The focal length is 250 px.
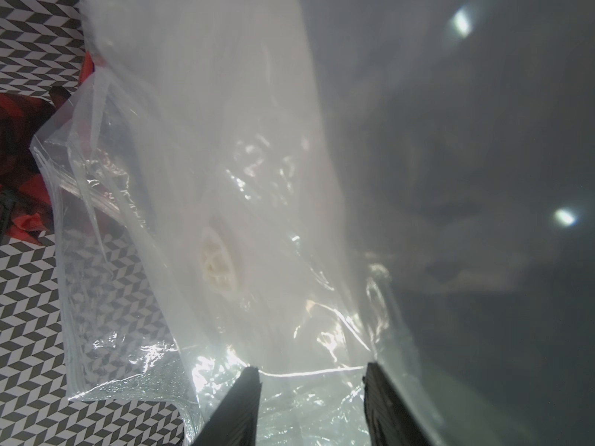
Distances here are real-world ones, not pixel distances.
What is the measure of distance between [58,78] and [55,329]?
47.7 centimetres

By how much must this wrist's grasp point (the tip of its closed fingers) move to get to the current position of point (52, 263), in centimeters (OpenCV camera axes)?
(-50.4, 2.7, 39.0)

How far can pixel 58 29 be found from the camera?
353 mm

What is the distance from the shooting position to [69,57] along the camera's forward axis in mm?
400

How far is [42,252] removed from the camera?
0.473 metres

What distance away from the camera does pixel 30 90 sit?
445mm

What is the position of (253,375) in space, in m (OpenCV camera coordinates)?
(-0.015, 0.049, 0.085)

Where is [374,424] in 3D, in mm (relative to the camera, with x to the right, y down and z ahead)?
(24, 59, 81)

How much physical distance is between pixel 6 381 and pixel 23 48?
590 mm

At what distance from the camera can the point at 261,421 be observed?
133 mm

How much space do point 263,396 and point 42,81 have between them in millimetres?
636

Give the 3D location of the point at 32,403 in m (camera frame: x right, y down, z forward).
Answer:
(-0.571, 0.362, 0.497)

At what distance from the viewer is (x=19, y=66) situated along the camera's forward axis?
1.298ft

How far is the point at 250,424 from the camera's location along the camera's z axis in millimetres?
78

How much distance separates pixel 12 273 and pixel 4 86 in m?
0.328

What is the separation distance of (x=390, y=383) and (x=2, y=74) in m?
0.692

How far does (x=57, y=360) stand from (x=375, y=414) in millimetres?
737

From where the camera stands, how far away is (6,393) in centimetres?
47.1

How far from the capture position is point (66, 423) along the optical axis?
0.536 meters
